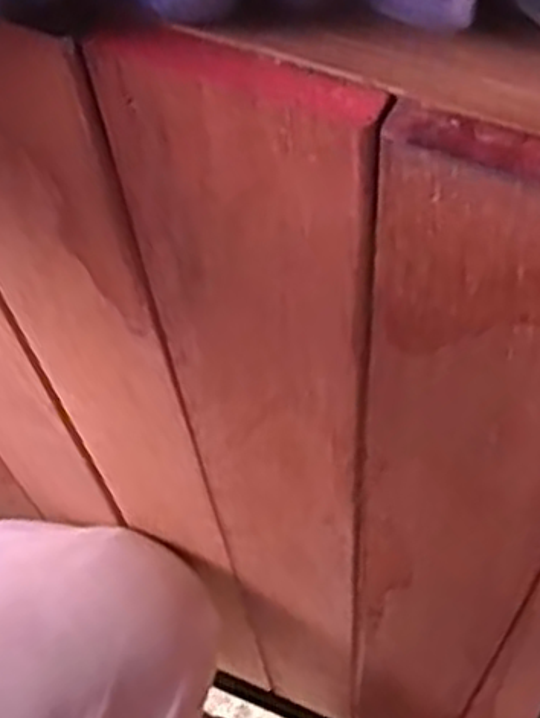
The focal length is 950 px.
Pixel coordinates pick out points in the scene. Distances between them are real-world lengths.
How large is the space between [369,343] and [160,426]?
5.47 inches

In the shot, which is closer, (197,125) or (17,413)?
(197,125)

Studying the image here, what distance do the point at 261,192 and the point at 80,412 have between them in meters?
0.20

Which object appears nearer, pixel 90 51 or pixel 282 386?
pixel 90 51

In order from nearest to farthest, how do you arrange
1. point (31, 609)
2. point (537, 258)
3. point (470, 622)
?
point (537, 258) < point (470, 622) < point (31, 609)

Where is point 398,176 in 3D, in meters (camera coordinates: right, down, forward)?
(0.026, -0.037, 0.189)

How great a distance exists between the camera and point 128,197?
9.47 inches

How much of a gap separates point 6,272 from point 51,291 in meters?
0.02

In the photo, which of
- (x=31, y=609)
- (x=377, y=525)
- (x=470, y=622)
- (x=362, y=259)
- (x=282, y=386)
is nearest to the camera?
(x=362, y=259)

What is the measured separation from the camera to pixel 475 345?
22.5 centimetres

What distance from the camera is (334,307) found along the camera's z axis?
0.24 meters

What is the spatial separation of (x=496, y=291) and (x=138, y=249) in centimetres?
10.3

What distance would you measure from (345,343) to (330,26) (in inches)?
3.41

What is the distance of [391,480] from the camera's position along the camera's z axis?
0.31 m

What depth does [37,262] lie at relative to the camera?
0.974ft

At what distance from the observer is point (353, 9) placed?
19.4 cm

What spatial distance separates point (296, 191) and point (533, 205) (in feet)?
0.18

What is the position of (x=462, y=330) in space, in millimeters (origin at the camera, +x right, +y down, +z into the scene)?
(46, -7, 223)

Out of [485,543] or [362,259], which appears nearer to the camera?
[362,259]

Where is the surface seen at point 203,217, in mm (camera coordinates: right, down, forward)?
(-16, -34, 233)

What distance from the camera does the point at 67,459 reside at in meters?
0.46

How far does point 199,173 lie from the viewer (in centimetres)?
21.9

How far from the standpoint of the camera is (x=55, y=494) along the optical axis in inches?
20.07
